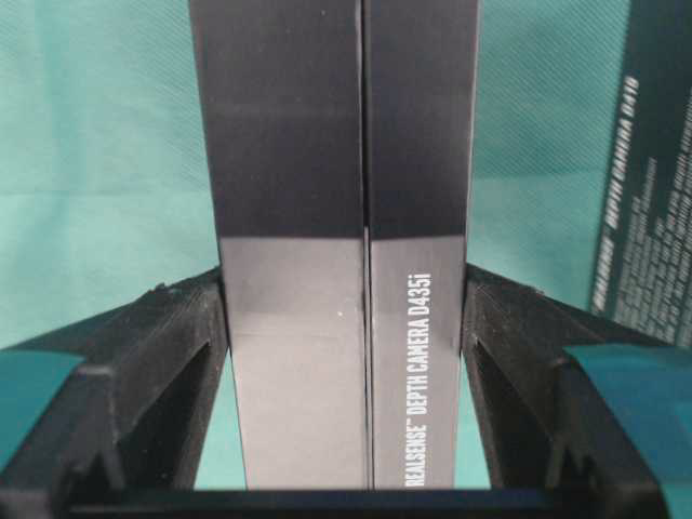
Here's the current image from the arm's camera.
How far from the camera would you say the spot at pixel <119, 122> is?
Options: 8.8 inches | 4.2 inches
8.8 inches
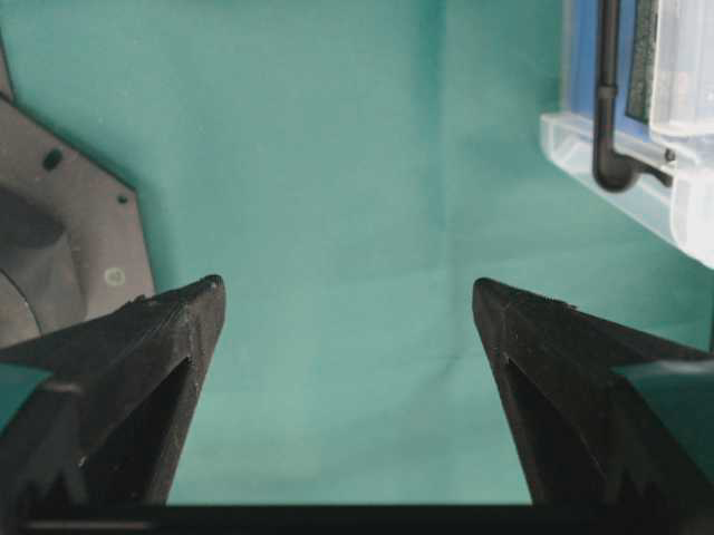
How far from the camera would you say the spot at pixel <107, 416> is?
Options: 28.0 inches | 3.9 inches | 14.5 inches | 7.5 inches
3.9 inches
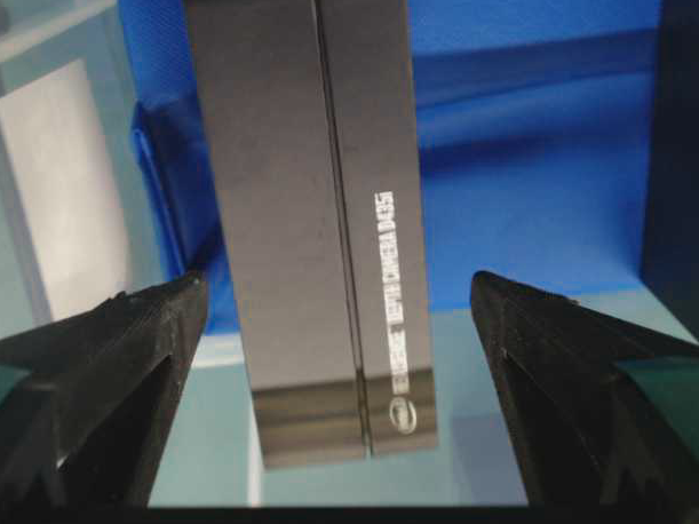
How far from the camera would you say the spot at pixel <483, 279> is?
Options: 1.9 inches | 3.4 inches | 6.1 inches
6.1 inches
